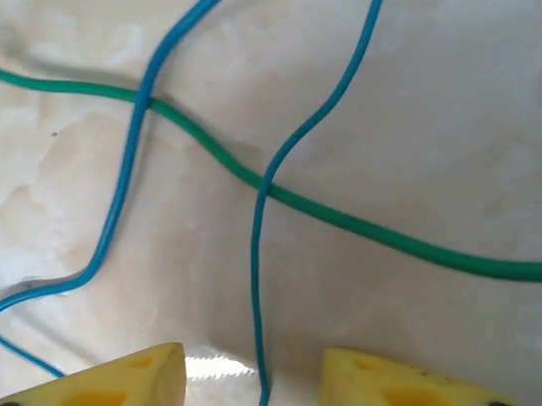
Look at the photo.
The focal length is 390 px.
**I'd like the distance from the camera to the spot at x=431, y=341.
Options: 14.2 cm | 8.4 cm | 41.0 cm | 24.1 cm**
8.4 cm

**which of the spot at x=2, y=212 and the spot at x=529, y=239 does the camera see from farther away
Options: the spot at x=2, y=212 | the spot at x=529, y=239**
the spot at x=2, y=212

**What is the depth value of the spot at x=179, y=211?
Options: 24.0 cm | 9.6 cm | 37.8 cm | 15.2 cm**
9.6 cm

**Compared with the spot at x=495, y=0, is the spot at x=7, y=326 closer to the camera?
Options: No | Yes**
No

